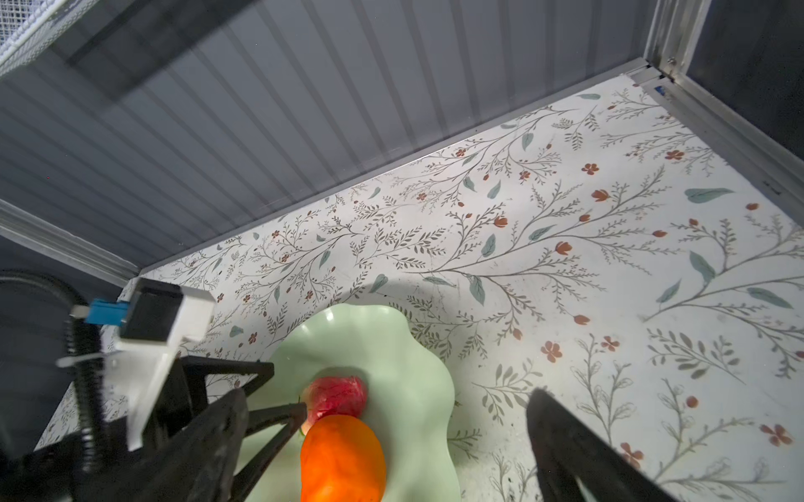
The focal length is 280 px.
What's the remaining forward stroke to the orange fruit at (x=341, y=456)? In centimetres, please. Around 7.0 cm forward.
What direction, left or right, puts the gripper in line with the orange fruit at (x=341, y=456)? The orange fruit at (x=341, y=456)? left.
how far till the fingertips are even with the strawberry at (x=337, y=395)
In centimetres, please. About 12.5 cm, forward only.
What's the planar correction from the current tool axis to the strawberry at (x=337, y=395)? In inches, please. You'd move 1.9 in left and 6.4 in down.
